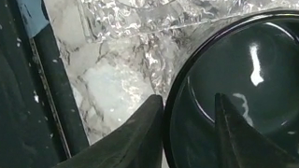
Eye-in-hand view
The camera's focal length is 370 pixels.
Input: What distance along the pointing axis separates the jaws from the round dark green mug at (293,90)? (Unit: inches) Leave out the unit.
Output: 1.2
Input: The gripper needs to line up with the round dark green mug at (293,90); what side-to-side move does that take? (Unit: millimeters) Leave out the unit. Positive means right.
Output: 54
